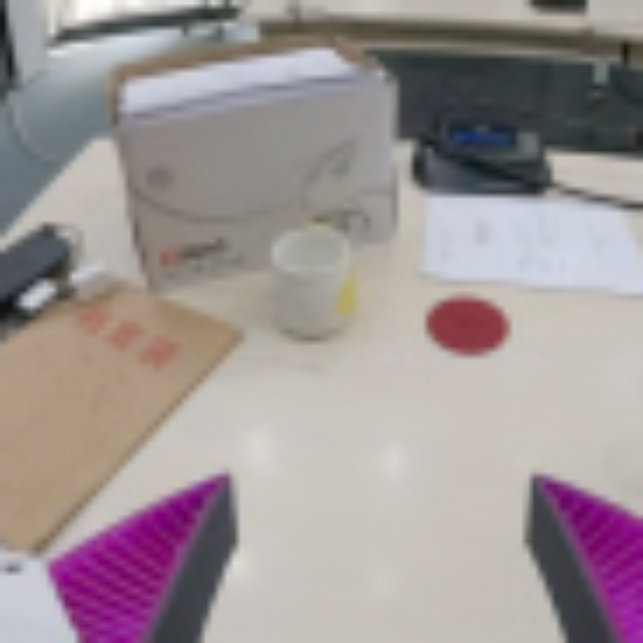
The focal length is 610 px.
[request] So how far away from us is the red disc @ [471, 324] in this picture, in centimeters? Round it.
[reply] Depth: 66 centimeters.
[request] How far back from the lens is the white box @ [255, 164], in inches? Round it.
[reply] About 26 inches from the camera.
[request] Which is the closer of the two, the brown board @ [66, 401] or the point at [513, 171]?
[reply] the brown board @ [66, 401]
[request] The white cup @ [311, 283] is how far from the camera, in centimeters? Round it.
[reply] Roughly 61 centimeters.
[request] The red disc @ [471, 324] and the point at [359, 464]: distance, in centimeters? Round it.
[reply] They're about 22 centimeters apart.
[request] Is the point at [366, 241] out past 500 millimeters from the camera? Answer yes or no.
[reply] Yes
